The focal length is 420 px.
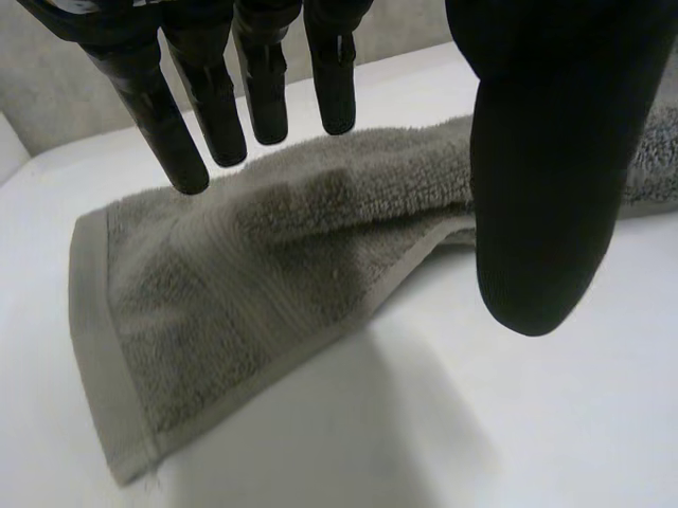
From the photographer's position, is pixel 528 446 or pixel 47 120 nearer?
pixel 528 446

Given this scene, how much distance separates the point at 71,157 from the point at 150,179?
241 mm

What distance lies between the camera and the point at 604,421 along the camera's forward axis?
165 mm

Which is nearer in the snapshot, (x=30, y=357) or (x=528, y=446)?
(x=528, y=446)

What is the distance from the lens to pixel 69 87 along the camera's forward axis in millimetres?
628

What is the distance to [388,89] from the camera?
1.881ft

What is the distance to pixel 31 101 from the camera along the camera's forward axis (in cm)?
62.4

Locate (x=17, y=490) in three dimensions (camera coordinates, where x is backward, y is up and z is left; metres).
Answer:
(-0.163, -0.092, 0.127)

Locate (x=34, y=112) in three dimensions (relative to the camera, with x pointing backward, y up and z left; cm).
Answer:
(-63.3, 22.3, 46.9)

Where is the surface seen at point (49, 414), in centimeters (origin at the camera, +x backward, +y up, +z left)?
(-19.0, -7.3, 13.4)

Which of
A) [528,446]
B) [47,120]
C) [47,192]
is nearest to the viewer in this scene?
[528,446]

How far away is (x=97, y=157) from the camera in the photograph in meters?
0.549

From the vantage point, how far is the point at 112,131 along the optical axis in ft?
2.197

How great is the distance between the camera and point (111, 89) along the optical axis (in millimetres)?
643

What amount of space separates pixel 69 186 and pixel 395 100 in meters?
0.402

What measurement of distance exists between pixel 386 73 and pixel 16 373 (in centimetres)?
59.9

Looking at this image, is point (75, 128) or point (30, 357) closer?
point (30, 357)

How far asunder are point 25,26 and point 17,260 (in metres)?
0.446

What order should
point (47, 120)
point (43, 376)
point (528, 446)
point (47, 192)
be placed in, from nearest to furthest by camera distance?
point (528, 446)
point (43, 376)
point (47, 192)
point (47, 120)

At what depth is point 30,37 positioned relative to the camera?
1.921ft

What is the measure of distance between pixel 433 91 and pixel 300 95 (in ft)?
0.669

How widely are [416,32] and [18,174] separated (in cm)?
65.9

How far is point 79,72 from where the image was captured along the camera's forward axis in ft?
2.038
